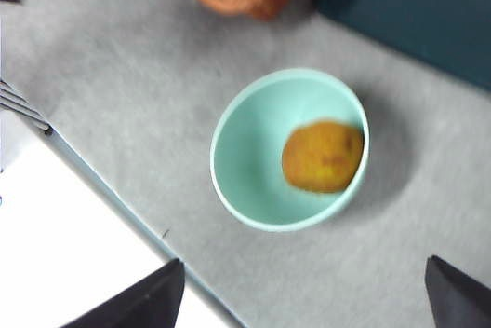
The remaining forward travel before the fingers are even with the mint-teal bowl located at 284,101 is 221 mm.
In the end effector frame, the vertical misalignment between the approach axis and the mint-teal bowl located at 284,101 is 4 mm up.
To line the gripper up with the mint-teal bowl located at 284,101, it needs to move 17 mm to the left.
